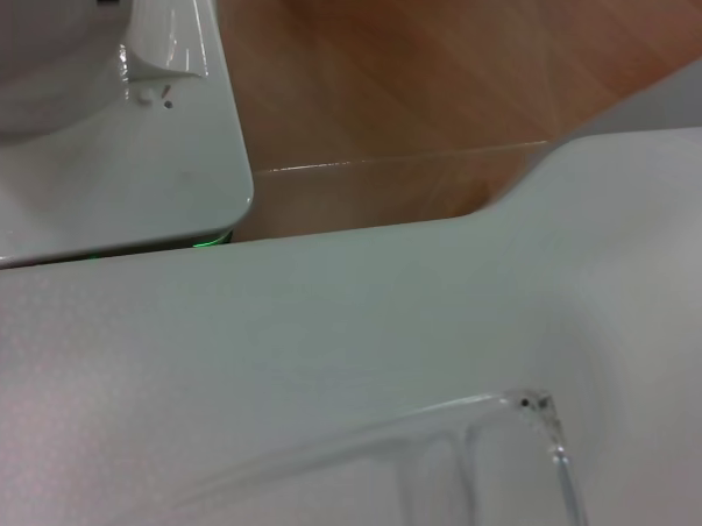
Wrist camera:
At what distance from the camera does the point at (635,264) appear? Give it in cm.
24.0 centimetres

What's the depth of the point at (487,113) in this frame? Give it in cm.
86.6 centimetres

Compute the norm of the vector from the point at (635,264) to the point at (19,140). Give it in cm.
44.1 centimetres

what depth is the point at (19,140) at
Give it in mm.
513 millimetres

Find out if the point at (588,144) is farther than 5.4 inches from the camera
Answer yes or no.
yes

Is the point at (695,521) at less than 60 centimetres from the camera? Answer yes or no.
yes

